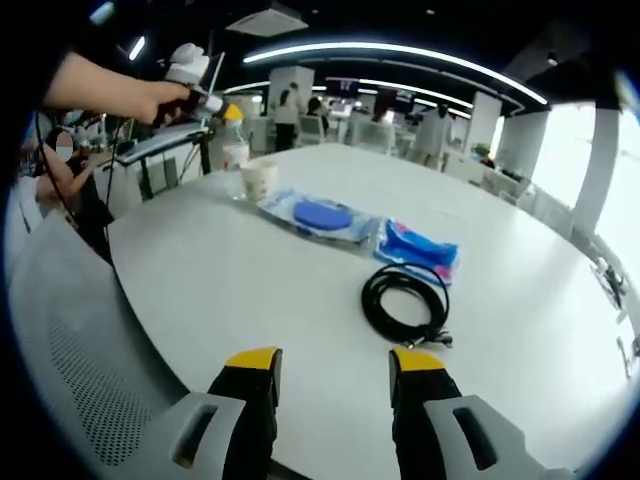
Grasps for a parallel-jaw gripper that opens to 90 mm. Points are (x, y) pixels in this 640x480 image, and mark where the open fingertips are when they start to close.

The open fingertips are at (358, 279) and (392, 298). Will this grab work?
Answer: Yes

